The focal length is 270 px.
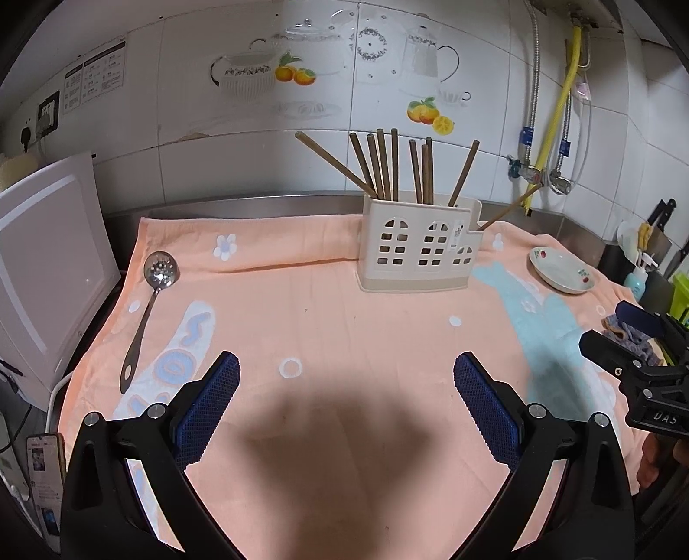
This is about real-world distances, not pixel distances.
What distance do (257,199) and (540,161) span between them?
62.2 centimetres

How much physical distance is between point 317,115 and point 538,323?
1.622 feet

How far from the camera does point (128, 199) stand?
1.170ft

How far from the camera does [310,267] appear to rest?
444 mm

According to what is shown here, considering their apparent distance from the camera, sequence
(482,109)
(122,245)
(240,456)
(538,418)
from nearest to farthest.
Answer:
1. (538,418)
2. (240,456)
3. (122,245)
4. (482,109)

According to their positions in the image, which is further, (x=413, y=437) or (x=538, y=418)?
(x=413, y=437)

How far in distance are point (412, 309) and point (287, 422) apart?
9.14 inches

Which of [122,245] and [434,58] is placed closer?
[434,58]

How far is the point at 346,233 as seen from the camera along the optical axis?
1.453 ft

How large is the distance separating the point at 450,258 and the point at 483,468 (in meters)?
0.295

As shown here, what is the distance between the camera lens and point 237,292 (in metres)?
0.375

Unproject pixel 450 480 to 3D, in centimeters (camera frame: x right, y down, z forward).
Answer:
(9.3, 17.6, 17.1)

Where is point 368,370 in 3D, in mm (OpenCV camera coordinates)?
(26, 98, 278)

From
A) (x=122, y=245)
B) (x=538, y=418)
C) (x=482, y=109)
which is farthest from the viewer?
(x=482, y=109)

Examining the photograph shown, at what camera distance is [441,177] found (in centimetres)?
46.7

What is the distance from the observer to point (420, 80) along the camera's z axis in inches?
13.93

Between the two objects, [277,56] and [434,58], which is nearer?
[277,56]

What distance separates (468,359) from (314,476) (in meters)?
0.169

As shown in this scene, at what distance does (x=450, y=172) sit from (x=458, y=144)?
0.059 meters

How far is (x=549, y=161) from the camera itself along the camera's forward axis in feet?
1.460

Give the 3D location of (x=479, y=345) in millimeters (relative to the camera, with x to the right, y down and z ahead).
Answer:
(179, 87, 314)

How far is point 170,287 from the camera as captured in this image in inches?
14.65

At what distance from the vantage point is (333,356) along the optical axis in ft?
0.959
